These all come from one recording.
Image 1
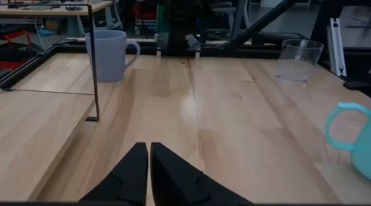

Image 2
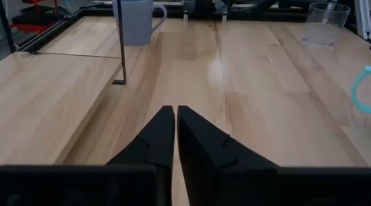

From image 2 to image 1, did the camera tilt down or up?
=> up
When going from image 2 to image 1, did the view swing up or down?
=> up
